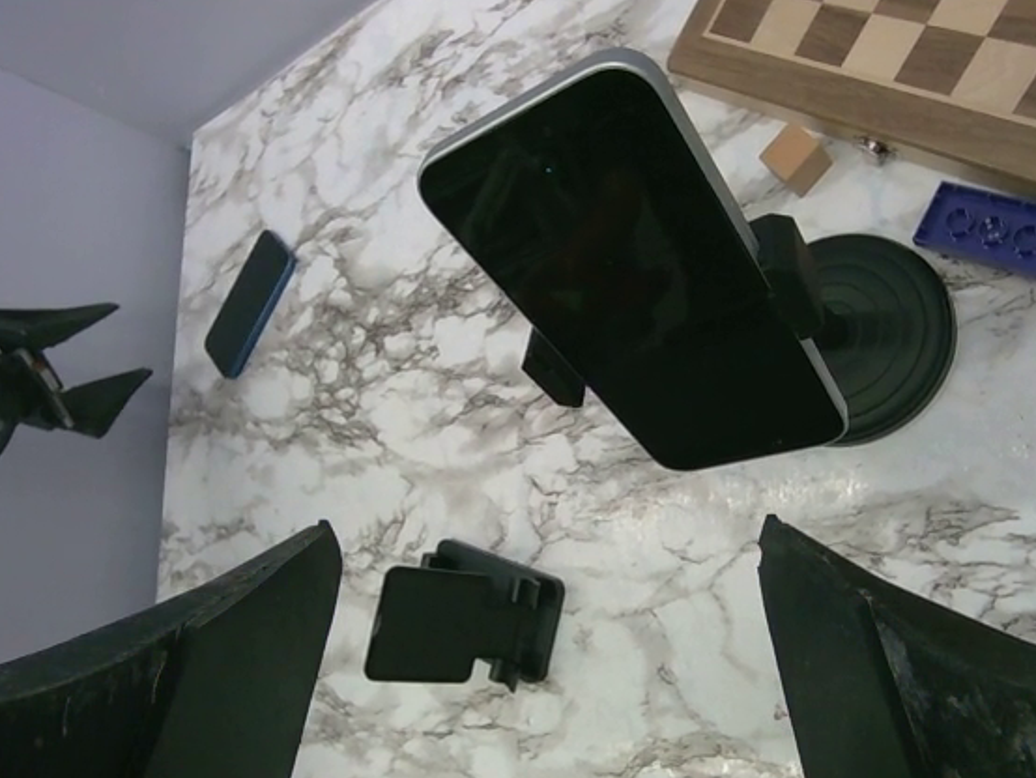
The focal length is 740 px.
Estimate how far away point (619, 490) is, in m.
0.461
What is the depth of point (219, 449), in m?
0.744
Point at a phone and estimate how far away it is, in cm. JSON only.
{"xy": [638, 262], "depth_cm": 19.4}
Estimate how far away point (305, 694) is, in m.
0.129
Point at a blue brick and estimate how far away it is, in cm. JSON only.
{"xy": [993, 225], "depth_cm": 34.7}
